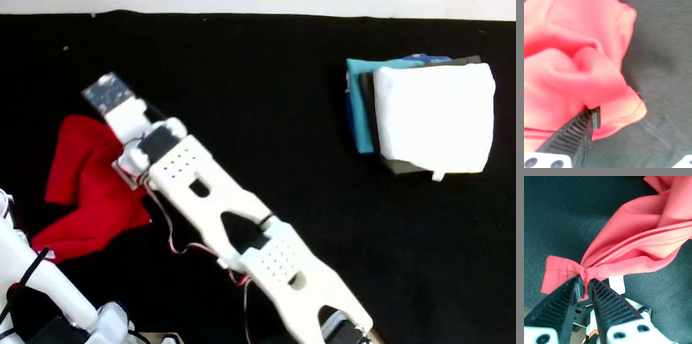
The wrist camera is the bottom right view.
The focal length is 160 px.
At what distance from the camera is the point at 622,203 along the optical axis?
0.165 m

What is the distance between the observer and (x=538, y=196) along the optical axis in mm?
164

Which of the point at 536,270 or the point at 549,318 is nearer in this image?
the point at 549,318

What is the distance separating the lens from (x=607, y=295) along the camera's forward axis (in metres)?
0.101

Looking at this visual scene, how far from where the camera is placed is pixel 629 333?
72 millimetres

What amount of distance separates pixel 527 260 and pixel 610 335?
0.163 meters

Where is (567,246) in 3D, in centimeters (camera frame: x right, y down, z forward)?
(-4.8, -1.6, 18.6)

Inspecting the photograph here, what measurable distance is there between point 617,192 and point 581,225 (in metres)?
0.051

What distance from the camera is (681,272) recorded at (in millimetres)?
198

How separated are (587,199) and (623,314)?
0.125m

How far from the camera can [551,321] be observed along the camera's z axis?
80 mm

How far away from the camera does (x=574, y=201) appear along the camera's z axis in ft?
0.545

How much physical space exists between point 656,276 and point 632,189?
107 mm

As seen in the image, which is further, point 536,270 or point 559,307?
point 536,270

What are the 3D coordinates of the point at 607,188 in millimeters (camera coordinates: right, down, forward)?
(0, -72, 160)

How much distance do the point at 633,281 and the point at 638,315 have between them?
123 millimetres

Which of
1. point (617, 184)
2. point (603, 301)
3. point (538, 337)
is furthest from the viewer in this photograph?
point (617, 184)

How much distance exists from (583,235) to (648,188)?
83 millimetres

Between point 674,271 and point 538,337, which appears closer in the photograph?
point 538,337

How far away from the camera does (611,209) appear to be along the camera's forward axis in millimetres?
168

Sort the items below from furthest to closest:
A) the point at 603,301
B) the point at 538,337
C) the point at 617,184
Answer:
the point at 617,184 → the point at 603,301 → the point at 538,337

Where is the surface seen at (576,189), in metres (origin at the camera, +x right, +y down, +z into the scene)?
(-0.032, -0.072, 0.161)

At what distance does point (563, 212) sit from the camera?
17.0 cm
